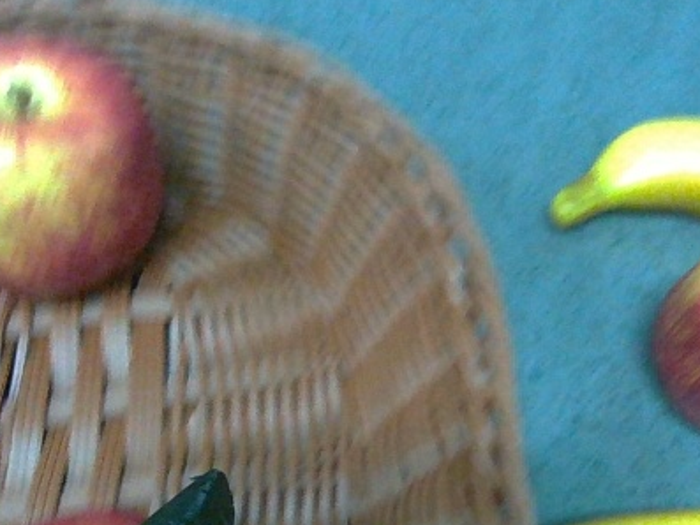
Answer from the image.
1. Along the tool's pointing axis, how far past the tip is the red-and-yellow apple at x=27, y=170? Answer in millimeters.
103
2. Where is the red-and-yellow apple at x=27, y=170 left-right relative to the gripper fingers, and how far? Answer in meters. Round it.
left 0.12
